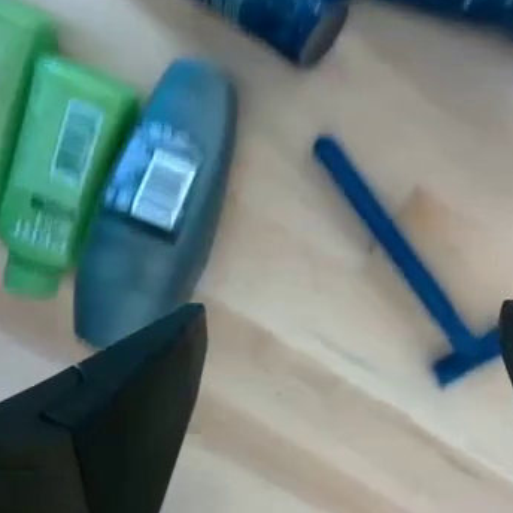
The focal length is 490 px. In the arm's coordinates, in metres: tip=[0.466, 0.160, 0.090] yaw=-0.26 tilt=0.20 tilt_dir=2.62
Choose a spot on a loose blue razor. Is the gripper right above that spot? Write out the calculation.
Loose blue razor: pixel (409, 264)
Spot straight below the gripper: (388, 232)
Offset right in the image ~ 0.008 m
Offset up in the image ~ -0.012 m
Image right, in the arm's axes = (cos(yaw), sin(yaw)) = (cos(-0.26), sin(-0.26)) = (0.966, -0.257)
Image up, in the arm's axes = (-sin(yaw), cos(yaw)) = (0.257, 0.966)
Move = offset right * image right + offset up * image up = 0.008 * (0.966, -0.257) + (-0.012) * (0.257, 0.966) = (0.005, -0.014) m
Goal = tip + move = (0.466, 0.160) + (0.005, -0.014) = (0.471, 0.146) m
Distance to move = sqrt(0.005**2 + (-0.014)**2) = 0.015 m
Lined up (within 0.02 m)? 0.015 < 0.02, so yes
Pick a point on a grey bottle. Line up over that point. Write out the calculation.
Grey bottle: pixel (146, 197)
Spot straight below the gripper: (388, 232)
Offset right in the image ~ -0.086 m
Offset up in the image ~ 0.015 m
Image right, in the arm's axes = (cos(yaw), sin(yaw)) = (cos(-0.26), sin(-0.26)) = (0.966, -0.257)
Image up, in the arm's axes = (-sin(yaw), cos(yaw)) = (0.257, 0.966)
Move = offset right * image right + offset up * image up = -0.086 * (0.966, -0.257) + 0.015 * (0.257, 0.966) = (-0.079, 0.037) m
Goal = tip + move = (0.466, 0.160) + (-0.079, 0.037) = (0.387, 0.197) m
Distance to move = sqrt((-0.079)**2 + 0.037**2) = 0.087 m
Lined up before moving (within 0.02 m)? 0.087 >= 0.02, so no
